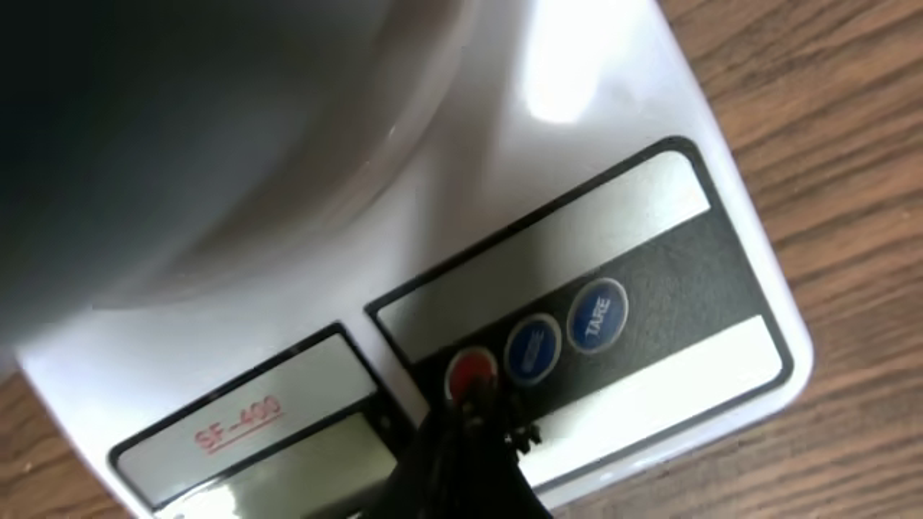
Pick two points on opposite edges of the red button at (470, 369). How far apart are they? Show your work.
Physical span ~ 1.1 cm
Edge pixels: (446, 381), (494, 358)
Span in pixels = sqrt((494 - 446)**2 + (381 - 358)**2) = 53 px
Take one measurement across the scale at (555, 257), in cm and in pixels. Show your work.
Physical span ~ 15.1 cm
Edge pixels: (76, 447), (733, 161)
Span in pixels = sqrt((733 - 76)**2 + (447 - 161)**2) = 717 px
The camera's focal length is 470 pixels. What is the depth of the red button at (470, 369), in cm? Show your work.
Distance from the camera = focal length * physical span / span in pixels = 470 * 1.1 / 53 = 9.8 cm
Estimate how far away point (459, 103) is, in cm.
8.4
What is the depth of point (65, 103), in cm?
10.4
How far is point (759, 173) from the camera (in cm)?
10.0
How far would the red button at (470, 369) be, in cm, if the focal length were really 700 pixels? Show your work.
Distance from the camera = focal length * physical span / span in pixels = 700 * 1.1 / 53 = 14.5 cm
